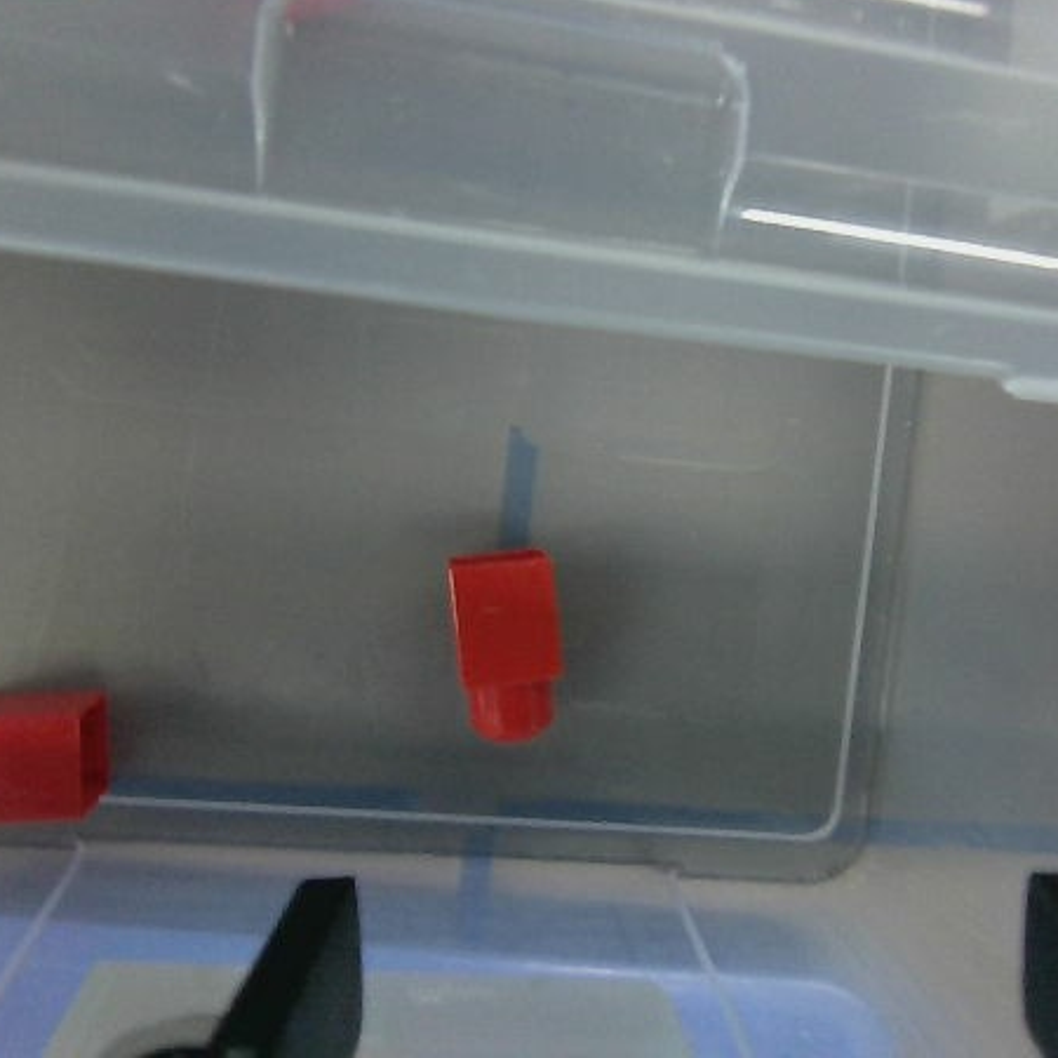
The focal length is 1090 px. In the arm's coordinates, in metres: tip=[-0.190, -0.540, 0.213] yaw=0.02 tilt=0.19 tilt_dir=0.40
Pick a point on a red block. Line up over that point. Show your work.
Red block: pixel (504, 605)
Going straight down, the gripper lands at: (557, 668)
Error right in the picture ≈ -0.016 m
Error up in the picture ≈ 0.020 m
Picture right, in the arm's axes = (cos(yaw), sin(yaw)) = (cos(0.02), sin(0.02)) = (1.000, 0.020)
Picture up, in the arm's axes = (-sin(yaw), cos(yaw)) = (-0.020, 1.000)
Move = error right × picture right + error up × picture up = -0.016 × (1.000, 0.020) + 0.020 × (-0.020, 1.000) = (-0.016, 0.020) m
Goal = tip + move = (-0.190, -0.540) + (-0.016, 0.020) = (-0.206, -0.520) m
Length of the move = √((-0.016)² + 0.020²) = 0.026 m
Lined up already (within 0.02 m)? 0.026 ≥ 0.02, so no
